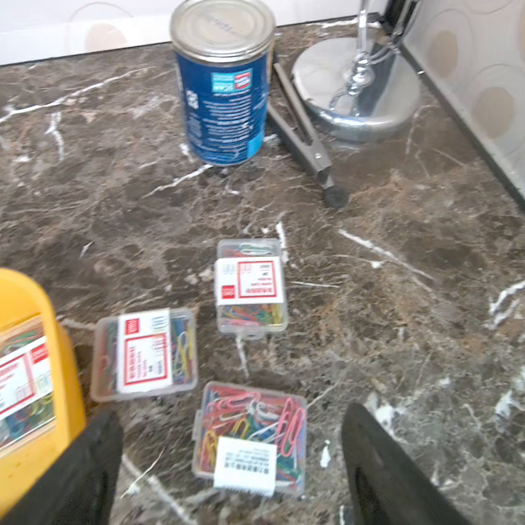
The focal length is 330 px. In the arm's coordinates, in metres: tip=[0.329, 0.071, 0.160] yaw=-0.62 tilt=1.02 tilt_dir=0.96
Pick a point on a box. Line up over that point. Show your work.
Box: pixel (249, 434)
Where the gripper would land: (238, 443)
Gap right in the image ≈ 0.007 m
Gap up in the image ≈ 0.005 m
Image right, in the arm's axes = (cos(yaw), sin(yaw)) = (cos(-0.62), sin(-0.62)) = (0.814, -0.581)
Image up, in the arm's axes = (-sin(yaw), cos(yaw)) = (0.581, 0.814)
Move = gap right · image right + gap up · image up = 0.007 · (0.814, -0.581) + 0.005 · (0.581, 0.814) = (0.009, 0.000) m
New position = tip + move = (0.329, 0.071) + (0.009, 0.000) = (0.338, 0.071) m
Length of the move = √(0.009² + 0.000²) = 0.009 m
Lined up to begin with (within 0.02 m)? 0.009 < 0.02, so yes
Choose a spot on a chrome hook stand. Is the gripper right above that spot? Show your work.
Chrome hook stand: pixel (355, 94)
Where the gripper would land: (238, 443)
Gap right in the image ≈ 0.128 m
Gap up in the image ≈ 0.306 m
Image right, in the arm's axes = (cos(yaw), sin(yaw)) = (cos(-0.62), sin(-0.62)) = (0.814, -0.581)
Image up, in the arm's axes = (-sin(yaw), cos(yaw)) = (0.581, 0.814)
Move = gap right · image right + gap up · image up = 0.128 · (0.814, -0.581) + 0.306 · (0.581, 0.814) = (0.282, 0.175) m
New position = tip + move = (0.329, 0.071) + (0.282, 0.175) = (0.611, 0.246) m
Length of the move = √(0.282² + 0.175²) = 0.332 m
Lined up (within 0.02 m)? 0.332 ≥ 0.02, so no
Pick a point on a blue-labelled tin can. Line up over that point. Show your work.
Blue-labelled tin can: pixel (224, 78)
Where the gripper would land: (238, 443)
Gap right in the image ≈ -0.010 m
Gap up in the image ≈ 0.224 m
Image right, in the arm's axes = (cos(yaw), sin(yaw)) = (cos(-0.62), sin(-0.62)) = (0.814, -0.581)
Image up, in the arm's axes = (-sin(yaw), cos(yaw)) = (0.581, 0.814)
Move = gap right · image right + gap up · image up = -0.010 · (0.814, -0.581) + 0.224 · (0.581, 0.814) = (0.122, 0.188) m
New position = tip + move = (0.329, 0.071) + (0.122, 0.188) = (0.451, 0.259) m
Length of the move = √(0.122² + 0.188²) = 0.224 m
Lined up to begin with (within 0.02 m)? 0.224 ≥ 0.02, so no
